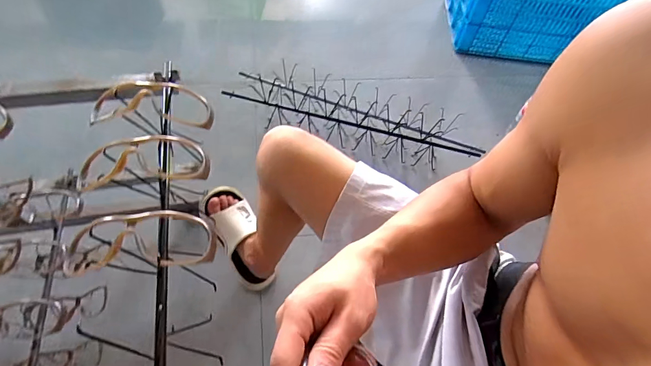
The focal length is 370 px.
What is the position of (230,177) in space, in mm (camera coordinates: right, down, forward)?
(-296, -17, 1148)

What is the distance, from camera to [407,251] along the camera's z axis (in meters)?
0.344

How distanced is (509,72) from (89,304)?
56.94 inches

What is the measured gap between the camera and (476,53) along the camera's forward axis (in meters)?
1.381

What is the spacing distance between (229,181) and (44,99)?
638 mm

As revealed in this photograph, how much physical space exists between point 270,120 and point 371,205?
68.7 cm

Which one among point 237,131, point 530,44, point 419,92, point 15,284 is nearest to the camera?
point 15,284

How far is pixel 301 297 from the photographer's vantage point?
10.42 inches

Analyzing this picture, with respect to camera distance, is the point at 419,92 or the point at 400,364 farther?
the point at 419,92

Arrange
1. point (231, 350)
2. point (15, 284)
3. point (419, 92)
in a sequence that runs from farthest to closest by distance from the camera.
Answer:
point (419, 92)
point (231, 350)
point (15, 284)

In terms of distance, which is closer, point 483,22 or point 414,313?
point 414,313

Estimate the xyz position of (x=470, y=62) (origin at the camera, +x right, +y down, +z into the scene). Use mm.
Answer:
(543, -453, 1379)

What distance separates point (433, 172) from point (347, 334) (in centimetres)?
87.8

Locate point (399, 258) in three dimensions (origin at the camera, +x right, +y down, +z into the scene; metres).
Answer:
(0.068, 0.070, 0.337)

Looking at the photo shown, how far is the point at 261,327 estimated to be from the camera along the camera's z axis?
0.786 meters

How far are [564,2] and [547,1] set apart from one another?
74 millimetres

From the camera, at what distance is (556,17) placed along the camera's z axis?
1.320 m

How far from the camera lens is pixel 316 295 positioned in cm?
26.5

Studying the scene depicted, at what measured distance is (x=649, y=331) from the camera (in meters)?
0.197

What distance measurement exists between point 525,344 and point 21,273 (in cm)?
69.3

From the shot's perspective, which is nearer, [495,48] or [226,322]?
[226,322]

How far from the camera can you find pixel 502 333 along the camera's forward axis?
38.9 cm

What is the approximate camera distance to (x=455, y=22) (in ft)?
4.645
